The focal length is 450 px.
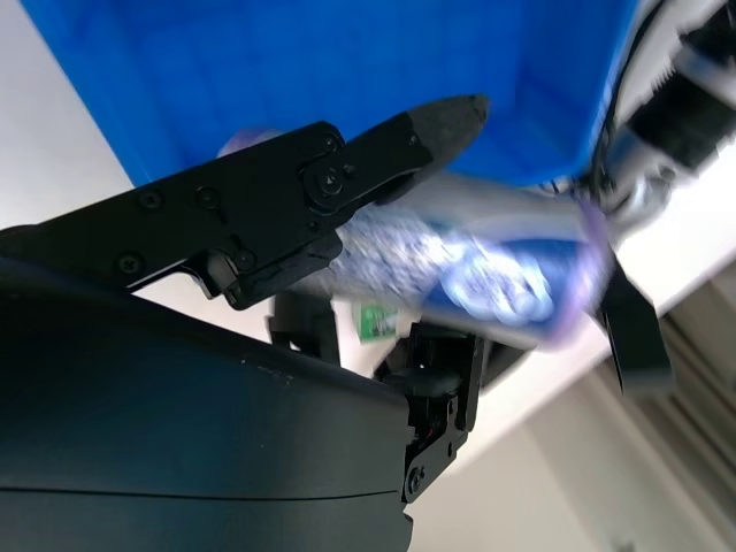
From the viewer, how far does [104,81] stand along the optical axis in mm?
178

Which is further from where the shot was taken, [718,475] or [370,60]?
[718,475]

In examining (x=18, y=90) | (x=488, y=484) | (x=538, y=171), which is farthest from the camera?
(x=488, y=484)

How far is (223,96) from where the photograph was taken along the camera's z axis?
0.24 m

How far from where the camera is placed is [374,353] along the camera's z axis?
46.9cm

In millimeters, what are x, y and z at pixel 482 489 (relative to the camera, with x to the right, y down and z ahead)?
(261, 529, 1122)

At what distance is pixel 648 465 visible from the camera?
1.39m

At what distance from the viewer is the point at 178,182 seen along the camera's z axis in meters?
0.07

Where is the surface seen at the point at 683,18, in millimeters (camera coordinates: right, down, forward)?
(205, -173, 301)

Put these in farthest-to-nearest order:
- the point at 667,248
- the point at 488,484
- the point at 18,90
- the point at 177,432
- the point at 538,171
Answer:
the point at 488,484 > the point at 667,248 > the point at 538,171 > the point at 18,90 > the point at 177,432

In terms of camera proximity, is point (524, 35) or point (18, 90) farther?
point (524, 35)

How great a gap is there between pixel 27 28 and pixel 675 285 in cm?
68.9

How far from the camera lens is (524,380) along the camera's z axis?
647mm

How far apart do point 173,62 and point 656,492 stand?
162.0cm

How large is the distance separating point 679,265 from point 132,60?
1.982ft

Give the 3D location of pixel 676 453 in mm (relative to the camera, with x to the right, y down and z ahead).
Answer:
(967, 571, 1447)

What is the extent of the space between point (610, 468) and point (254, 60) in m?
1.49

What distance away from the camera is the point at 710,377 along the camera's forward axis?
1316 millimetres

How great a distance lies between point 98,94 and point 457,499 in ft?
3.69

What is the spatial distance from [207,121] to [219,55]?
1.44 inches

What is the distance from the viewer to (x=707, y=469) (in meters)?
1.40

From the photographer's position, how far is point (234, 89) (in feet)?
0.80

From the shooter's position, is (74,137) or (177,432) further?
(74,137)
